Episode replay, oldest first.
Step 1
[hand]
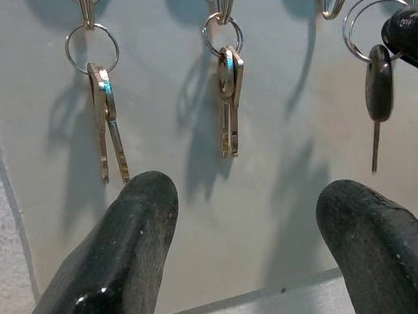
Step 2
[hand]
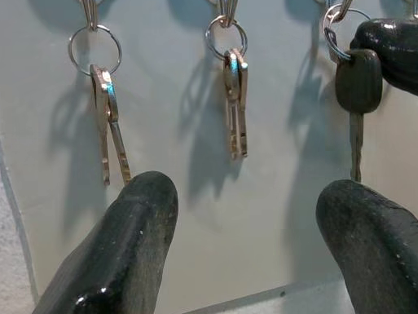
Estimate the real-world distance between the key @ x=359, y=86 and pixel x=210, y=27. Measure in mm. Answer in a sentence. The distance separating the key @ x=359, y=86 and pixel x=210, y=27 is roughly 77 mm.
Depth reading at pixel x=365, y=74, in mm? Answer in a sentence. From where the picture was taken, pixel x=365, y=74 is about 153 mm away.
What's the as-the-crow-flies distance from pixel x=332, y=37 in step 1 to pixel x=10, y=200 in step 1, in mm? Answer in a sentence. The vector from pixel x=332, y=37 in step 1 to pixel x=10, y=200 in step 1 has a length of 187 mm.
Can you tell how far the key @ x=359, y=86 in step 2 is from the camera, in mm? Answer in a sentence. The picture puts the key @ x=359, y=86 in step 2 at a depth of 157 mm.
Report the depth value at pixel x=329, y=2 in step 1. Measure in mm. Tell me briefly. Pixel x=329, y=2 in step 1 sits 180 mm from the camera.
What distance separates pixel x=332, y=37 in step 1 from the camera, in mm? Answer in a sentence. The distance from the camera to pixel x=332, y=37 in step 1 is 184 mm.
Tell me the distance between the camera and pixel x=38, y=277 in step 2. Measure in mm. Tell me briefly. The depth of pixel x=38, y=277 in step 2 is 172 mm.
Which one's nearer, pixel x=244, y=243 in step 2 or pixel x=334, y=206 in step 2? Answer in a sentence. Of pixel x=244, y=243 in step 2 and pixel x=334, y=206 in step 2, the lower depth value goes to pixel x=334, y=206 in step 2.
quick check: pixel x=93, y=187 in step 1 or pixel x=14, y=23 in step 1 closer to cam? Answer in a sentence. For pixel x=93, y=187 in step 1 versus pixel x=14, y=23 in step 1, closer to the camera is pixel x=14, y=23 in step 1.
